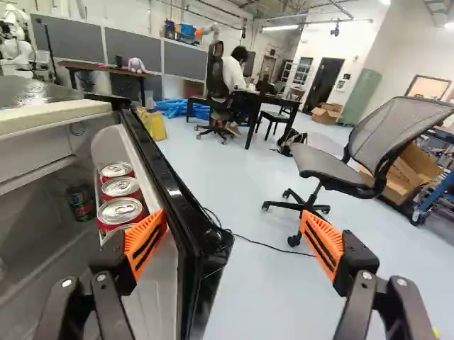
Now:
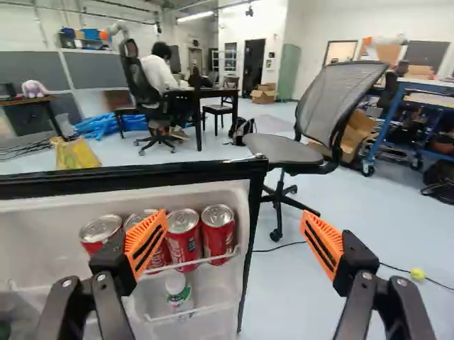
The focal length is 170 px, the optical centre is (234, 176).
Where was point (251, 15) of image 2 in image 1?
[336, 34]
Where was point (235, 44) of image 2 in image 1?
[311, 59]
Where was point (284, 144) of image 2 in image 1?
[327, 160]
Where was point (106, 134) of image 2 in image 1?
[175, 115]
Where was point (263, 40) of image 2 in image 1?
[342, 61]
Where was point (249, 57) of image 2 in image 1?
[321, 74]
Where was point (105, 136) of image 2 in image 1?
[174, 116]
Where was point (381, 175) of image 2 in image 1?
[432, 230]
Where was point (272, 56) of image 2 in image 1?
[347, 78]
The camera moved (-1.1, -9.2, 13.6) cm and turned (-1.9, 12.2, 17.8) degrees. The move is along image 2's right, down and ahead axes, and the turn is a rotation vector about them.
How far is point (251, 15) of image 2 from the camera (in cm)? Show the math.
In image 1: (336, 34)
Lens distortion: small
With the camera's turn undone = (336, 34) rotated by (1.9, -12.2, -17.8) degrees = (249, 17)
Shift in x = 249 − 251 = -2 px, too small to triangulate
Depth by eye ≈ 556.5 cm
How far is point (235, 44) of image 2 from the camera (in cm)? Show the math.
In image 1: (311, 59)
Lens distortion: small
With the camera's turn undone = (311, 59) rotated by (1.9, -12.2, -17.8) degrees = (234, 44)
Shift in x = 234 − 235 = -1 px, too small to triangulate
Depth by eye ≈ 631.7 cm
